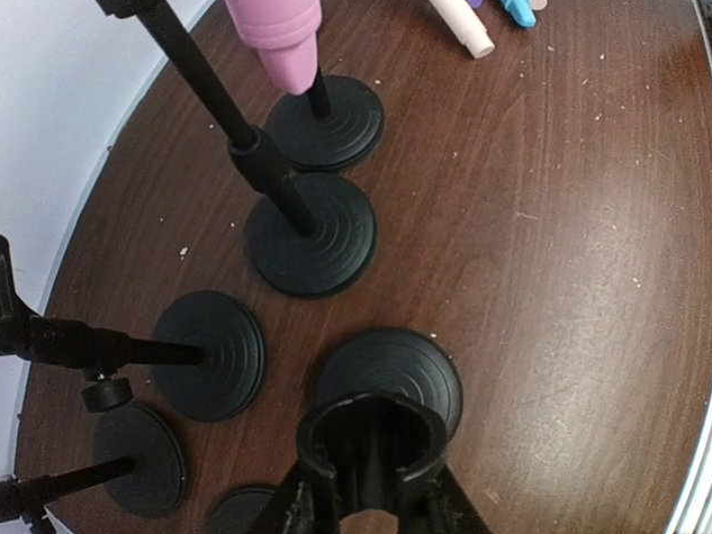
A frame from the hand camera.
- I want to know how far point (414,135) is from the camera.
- About 13.0 inches.
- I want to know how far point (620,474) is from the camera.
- About 9.2 inches.
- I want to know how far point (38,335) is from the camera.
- About 4.9 inches.
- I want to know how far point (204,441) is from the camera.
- About 11.4 inches.
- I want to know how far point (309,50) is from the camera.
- About 5.3 inches.
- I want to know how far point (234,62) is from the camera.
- About 15.2 inches.
